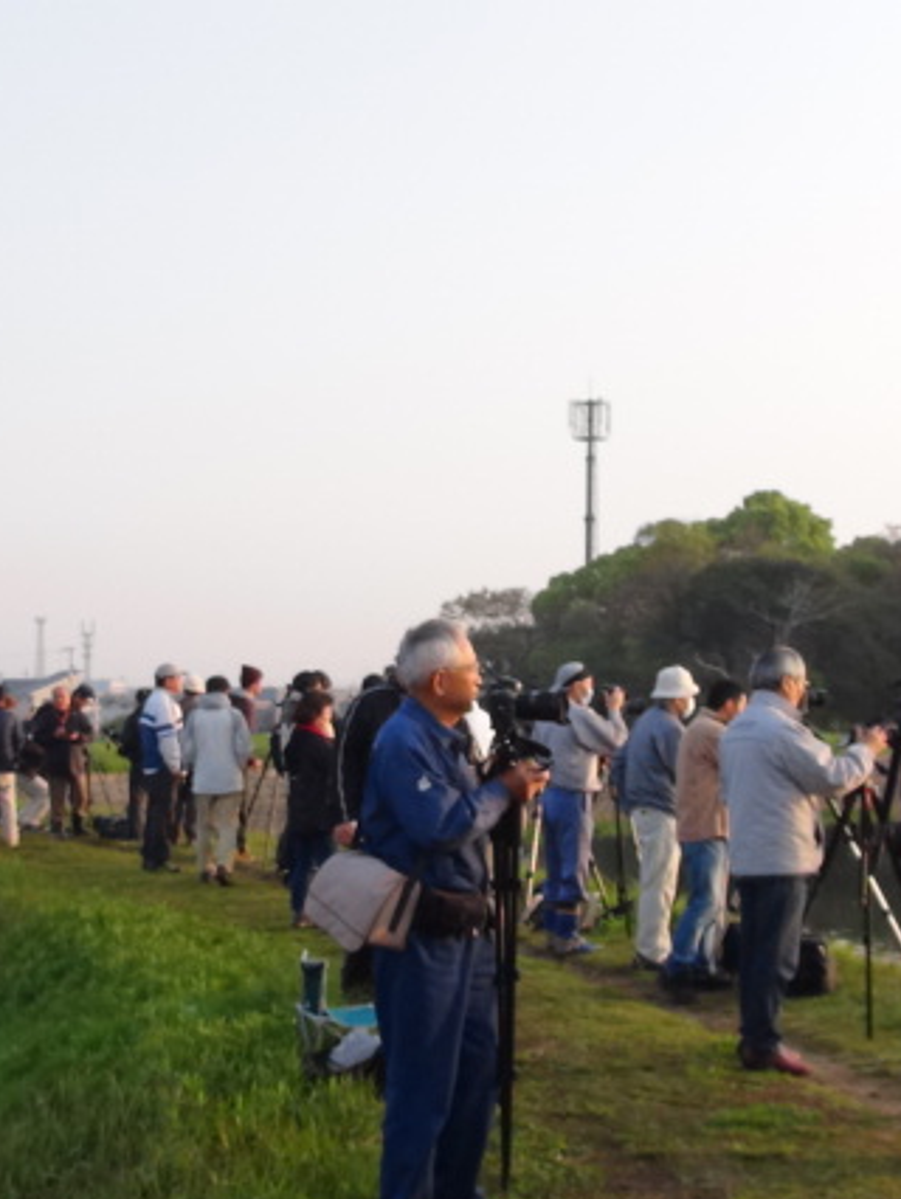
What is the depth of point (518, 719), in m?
5.20
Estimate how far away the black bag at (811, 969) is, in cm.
994.5
